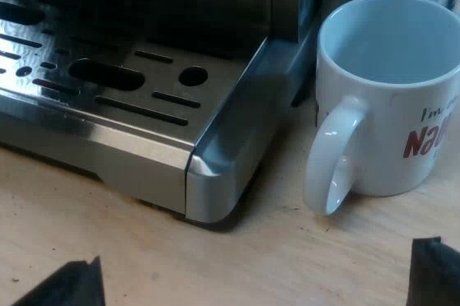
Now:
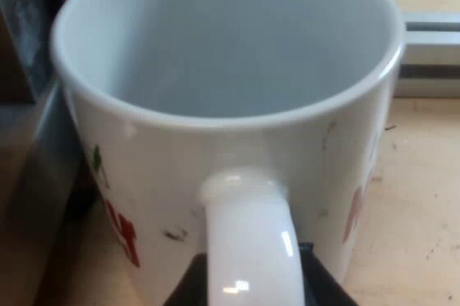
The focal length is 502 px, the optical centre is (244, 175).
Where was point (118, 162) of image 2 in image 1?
[333, 75]
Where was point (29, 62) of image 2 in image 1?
[301, 24]
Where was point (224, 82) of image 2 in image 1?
[390, 50]
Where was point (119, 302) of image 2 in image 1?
[309, 145]
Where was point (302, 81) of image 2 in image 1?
[429, 57]
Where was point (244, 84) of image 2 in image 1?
[400, 53]
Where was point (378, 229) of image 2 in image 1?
[456, 149]
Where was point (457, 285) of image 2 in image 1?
out of view
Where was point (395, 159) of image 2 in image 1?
out of view
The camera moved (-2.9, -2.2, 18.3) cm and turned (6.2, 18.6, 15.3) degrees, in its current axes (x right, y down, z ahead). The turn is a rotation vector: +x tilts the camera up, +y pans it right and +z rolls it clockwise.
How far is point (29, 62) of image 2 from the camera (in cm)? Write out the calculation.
Same point in image 1: (301, 24)
Lens distortion: small
With the camera's turn undone = (301, 24) rotated by (-6.2, -18.6, -15.3) degrees = (103, 90)
Disparity in x = 103 - 29 = 74 px
Pixels from centre = 103 - 244 = -141 px
Depth = (focal length × move right - pixels from centre × move ahead) / disparity = (502 × (-2.9) - (-141) × 18.3) / 74 = (-1455.8 - (-2580.3)) / 74 = 1124.5 / 74 = 15.2 cm
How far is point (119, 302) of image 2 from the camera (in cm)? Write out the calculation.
Same point in image 1: (309, 145)
Lens distortion: small
With the camera's turn undone = (309, 145) rotated by (-6.2, -18.6, -15.3) degrees = (143, 205)
Disparity in y = 205 - 302 = -97 px
Pixels from centre = 205 - 175 = 30 px
Depth = (focal length × move down - pixels from centre × move ahead) / disparity = (502 × (-2.2) - 30 × 18.3) / (-97) = (-1104.4 - 549) / (-97) = -1653.4 / (-97) = 17.0 cm
